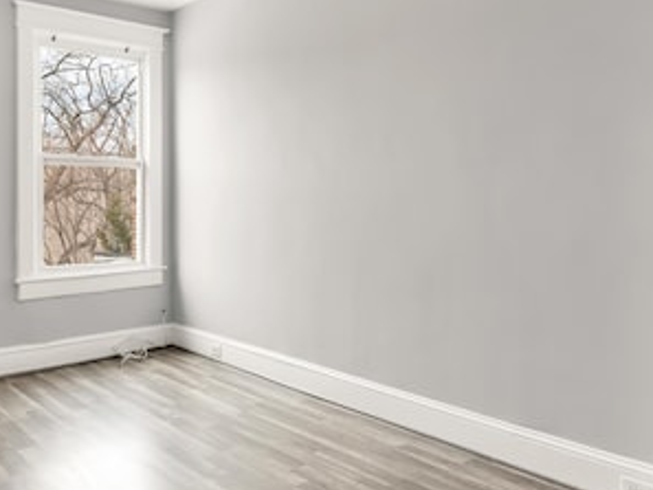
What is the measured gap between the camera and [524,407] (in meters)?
2.89

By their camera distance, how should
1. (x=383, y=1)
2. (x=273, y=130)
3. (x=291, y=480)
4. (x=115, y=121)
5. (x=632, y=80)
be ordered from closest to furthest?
(x=632, y=80) → (x=291, y=480) → (x=383, y=1) → (x=273, y=130) → (x=115, y=121)

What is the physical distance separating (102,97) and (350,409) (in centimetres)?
308

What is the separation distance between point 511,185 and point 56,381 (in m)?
3.25

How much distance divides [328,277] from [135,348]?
2.01 meters

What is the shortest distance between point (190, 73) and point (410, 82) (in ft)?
7.68

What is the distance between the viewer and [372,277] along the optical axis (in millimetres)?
3587

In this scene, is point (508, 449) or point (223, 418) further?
point (223, 418)

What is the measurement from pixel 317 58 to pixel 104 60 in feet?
6.72

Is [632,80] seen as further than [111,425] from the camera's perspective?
No

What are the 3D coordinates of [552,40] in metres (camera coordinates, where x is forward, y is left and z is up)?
(2.65, -0.96, 0.87)

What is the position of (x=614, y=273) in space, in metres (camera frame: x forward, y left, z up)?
(2.53, -1.14, -0.11)

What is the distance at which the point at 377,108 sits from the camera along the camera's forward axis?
3.48 metres

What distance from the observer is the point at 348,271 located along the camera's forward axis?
3.74 m

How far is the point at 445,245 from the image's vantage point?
3181 mm

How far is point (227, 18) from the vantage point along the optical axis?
15.1 feet

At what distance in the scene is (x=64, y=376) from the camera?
4509mm

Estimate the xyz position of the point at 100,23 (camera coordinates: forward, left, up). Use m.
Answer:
(4.80, 1.70, 1.68)

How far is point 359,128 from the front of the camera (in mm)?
3605

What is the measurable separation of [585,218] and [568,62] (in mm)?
651

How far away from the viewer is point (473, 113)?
2991 millimetres

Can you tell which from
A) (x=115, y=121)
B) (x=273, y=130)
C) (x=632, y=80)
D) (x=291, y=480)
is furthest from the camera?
(x=115, y=121)
